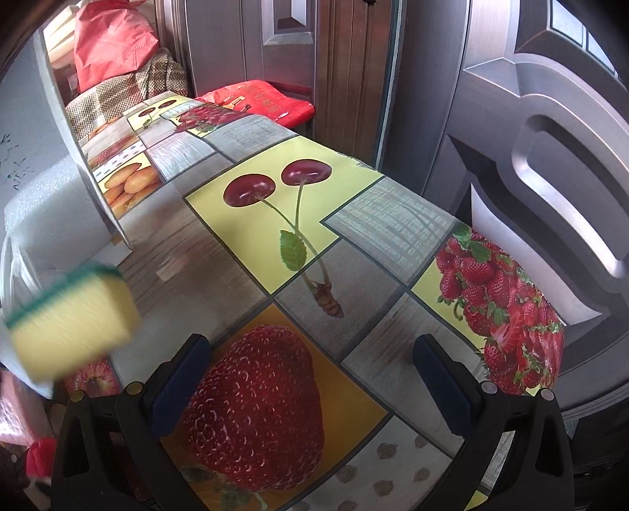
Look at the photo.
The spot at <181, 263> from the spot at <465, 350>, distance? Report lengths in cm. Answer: 17.0 cm
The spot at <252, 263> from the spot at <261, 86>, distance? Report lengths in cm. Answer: 65.0 cm
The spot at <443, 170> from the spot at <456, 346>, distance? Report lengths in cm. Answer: 36.0 cm
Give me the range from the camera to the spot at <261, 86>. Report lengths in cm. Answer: 53.2 cm
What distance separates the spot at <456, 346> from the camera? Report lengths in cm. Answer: 10.4 cm
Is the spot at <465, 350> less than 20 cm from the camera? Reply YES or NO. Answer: YES
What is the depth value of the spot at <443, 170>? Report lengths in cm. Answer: 35.4 cm
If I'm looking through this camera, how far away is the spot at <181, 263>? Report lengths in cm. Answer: 13.6 cm
